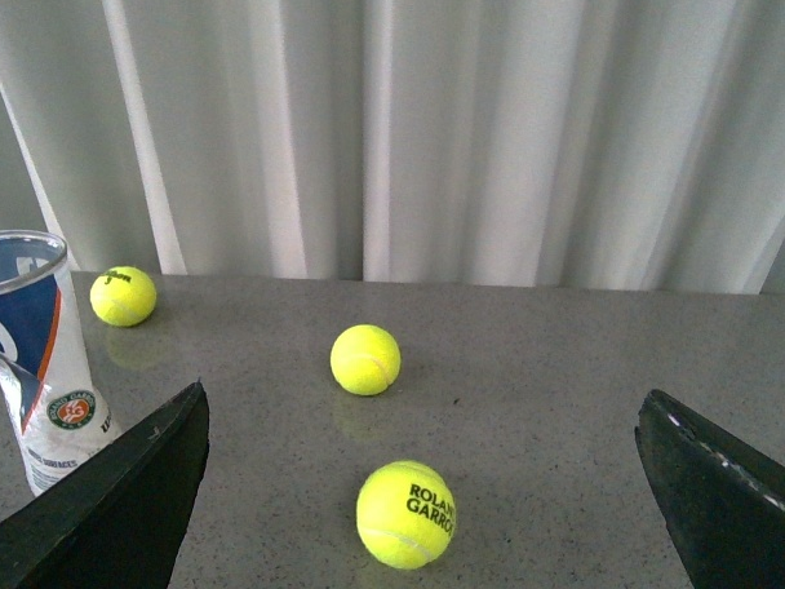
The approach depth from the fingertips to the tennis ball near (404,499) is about 5.7 inches.
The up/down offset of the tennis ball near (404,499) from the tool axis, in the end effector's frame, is 8.7 inches down.
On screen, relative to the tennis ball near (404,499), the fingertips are higher.
